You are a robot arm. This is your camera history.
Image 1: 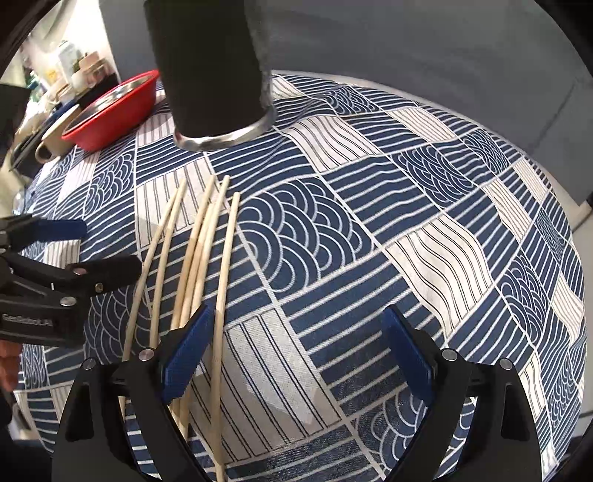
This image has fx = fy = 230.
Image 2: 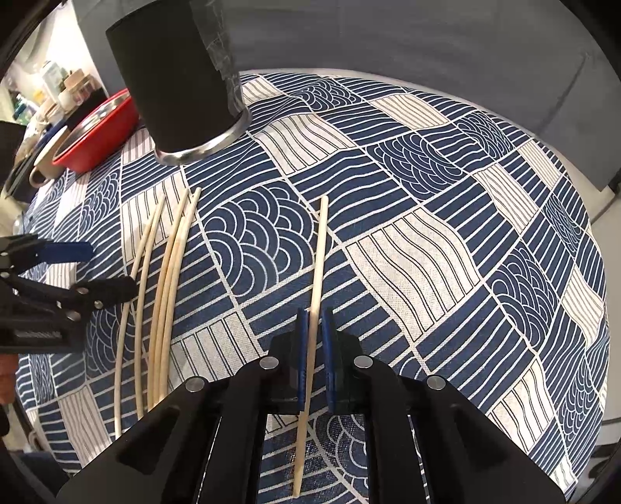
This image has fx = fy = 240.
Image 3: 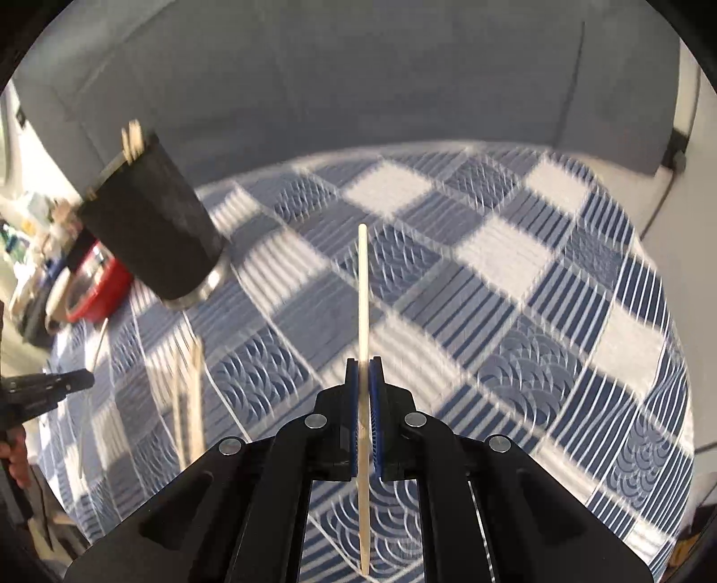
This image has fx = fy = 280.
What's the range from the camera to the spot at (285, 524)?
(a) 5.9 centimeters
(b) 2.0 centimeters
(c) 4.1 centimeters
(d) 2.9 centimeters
c
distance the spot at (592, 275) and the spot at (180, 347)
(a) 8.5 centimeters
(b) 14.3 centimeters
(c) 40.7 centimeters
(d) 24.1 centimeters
c
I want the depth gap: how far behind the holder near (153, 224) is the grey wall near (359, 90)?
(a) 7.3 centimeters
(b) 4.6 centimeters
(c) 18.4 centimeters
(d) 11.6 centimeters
a
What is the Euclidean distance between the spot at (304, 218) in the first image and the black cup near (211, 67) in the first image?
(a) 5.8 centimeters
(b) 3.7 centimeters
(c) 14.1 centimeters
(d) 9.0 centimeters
c
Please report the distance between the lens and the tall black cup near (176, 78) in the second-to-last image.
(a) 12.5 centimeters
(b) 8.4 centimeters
a
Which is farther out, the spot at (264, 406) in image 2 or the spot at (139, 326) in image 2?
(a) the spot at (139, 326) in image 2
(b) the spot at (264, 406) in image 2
a
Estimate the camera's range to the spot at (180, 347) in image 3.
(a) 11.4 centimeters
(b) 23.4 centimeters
b
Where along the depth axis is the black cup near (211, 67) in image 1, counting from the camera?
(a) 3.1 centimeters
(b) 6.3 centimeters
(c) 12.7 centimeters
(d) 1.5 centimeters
c
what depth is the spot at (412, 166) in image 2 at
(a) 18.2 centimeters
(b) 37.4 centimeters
a
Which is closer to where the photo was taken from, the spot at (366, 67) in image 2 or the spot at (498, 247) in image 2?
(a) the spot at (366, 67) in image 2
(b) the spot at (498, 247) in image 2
b
